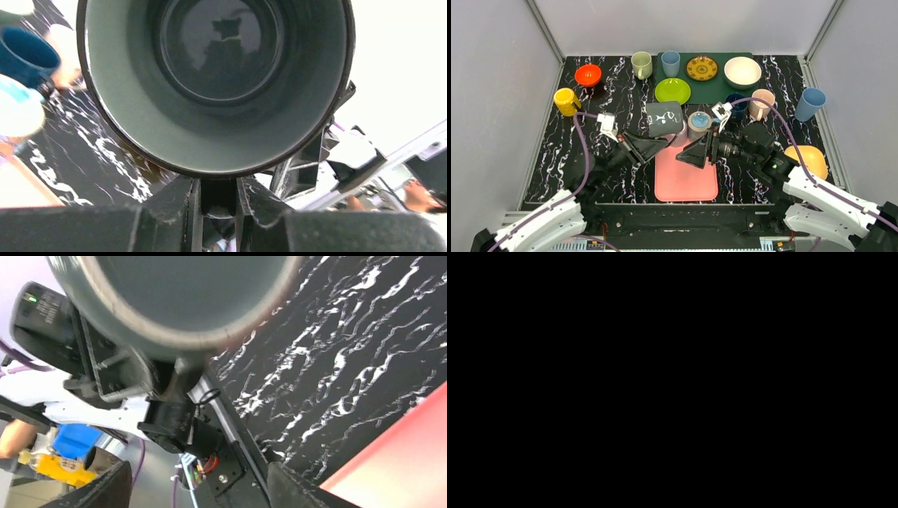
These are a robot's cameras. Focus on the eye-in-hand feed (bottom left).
Q1. Would a 3cm advance of the TCP along its approach vector fall short of the mug seen at (176, 277)? (Y/N)
A1. N

Q2. How far should the hand move laterally to line up with the mug seen at (176, 277), in cm? Reply in plain English.
A2. Best guess: 0.6cm to the left.

